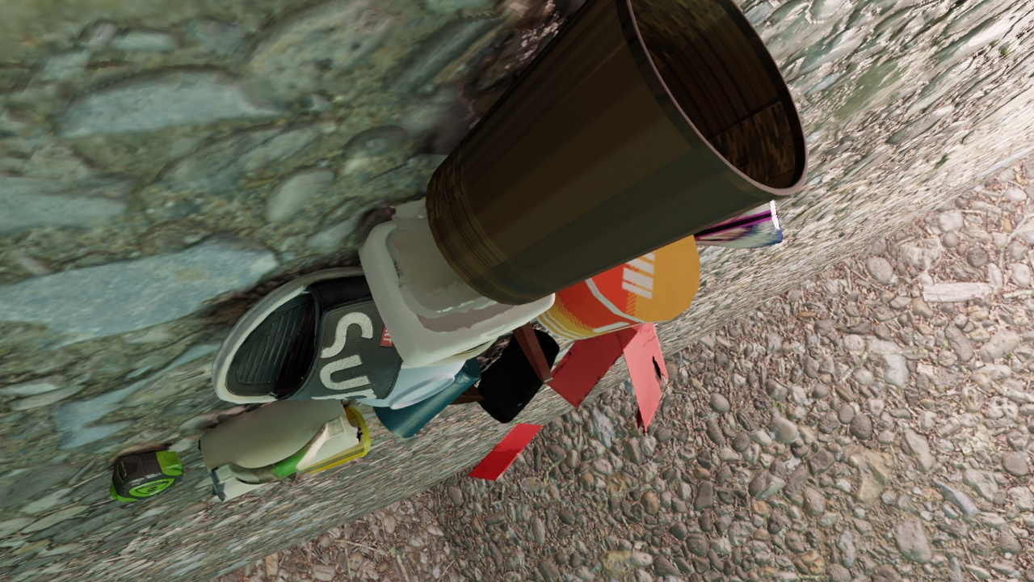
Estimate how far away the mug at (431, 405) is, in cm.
89.7
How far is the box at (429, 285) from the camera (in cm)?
47.4
